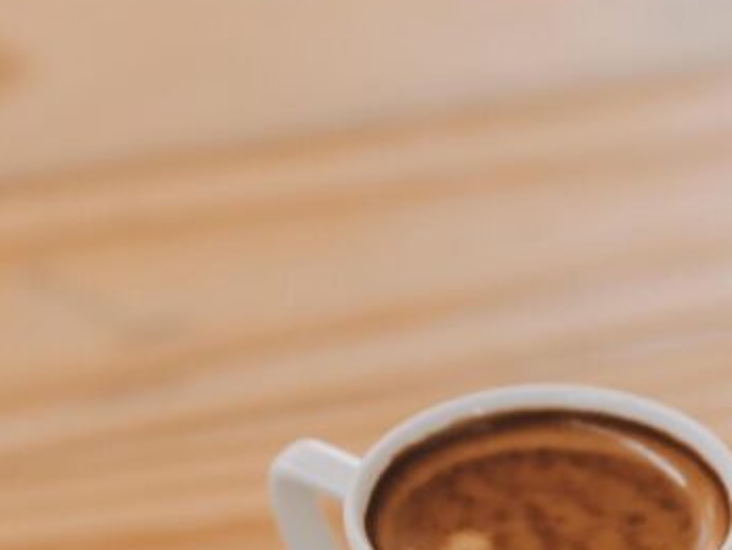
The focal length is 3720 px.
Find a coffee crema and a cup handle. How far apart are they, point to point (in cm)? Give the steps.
Coffee crema: pixel (546, 511), depth ≈ 62.4 cm
Cup handle: pixel (317, 536), depth ≈ 64.6 cm
Gap across the image ≈ 4.0 cm
Depth gap = 64.6 − 62.4 = 2.2 cm
Distance = √(gap across the image² + depth gap²) = √(4.0² + 2.2²) = 4.6 cm
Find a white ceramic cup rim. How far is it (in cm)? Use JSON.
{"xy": [517, 404], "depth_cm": 64.5}
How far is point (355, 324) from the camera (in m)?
0.789
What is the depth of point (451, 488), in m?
0.628
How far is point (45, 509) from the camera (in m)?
0.727
